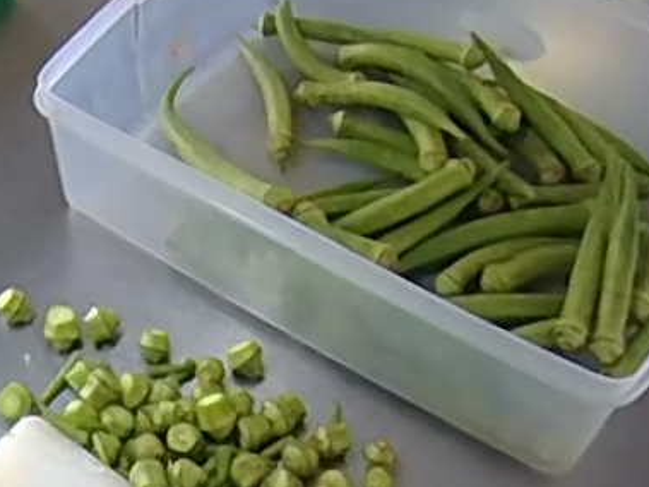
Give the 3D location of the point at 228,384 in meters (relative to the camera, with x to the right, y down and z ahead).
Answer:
(-0.055, 0.080, 0.584)

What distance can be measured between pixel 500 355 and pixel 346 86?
285 mm

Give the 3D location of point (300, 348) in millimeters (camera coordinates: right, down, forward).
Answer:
(-14, 61, 603)

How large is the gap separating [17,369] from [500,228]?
0.31m

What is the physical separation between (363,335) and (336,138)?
178 millimetres

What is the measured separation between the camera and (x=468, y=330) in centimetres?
50.2

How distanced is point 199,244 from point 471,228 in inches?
6.63

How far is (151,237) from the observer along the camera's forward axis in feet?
2.04

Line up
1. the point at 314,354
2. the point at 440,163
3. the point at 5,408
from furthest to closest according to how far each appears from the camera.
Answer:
the point at 440,163
the point at 314,354
the point at 5,408

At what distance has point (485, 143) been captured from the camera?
0.70 meters

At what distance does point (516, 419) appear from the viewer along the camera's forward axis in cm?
53.7

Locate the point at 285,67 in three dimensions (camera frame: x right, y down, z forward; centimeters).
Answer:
(-2.9, -12.8, 75.4)

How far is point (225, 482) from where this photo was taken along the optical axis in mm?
530

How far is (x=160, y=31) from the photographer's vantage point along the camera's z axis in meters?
0.70

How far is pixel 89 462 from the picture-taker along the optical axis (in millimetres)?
524

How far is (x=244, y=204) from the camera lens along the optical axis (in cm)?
53.3

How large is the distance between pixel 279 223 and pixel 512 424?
0.512 feet

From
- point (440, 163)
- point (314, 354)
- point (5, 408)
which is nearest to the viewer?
point (5, 408)

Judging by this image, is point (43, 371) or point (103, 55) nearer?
point (43, 371)

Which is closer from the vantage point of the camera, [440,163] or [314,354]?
[314,354]

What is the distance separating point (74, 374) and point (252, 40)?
32.5 centimetres

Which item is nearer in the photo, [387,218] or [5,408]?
[5,408]

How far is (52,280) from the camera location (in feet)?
2.01
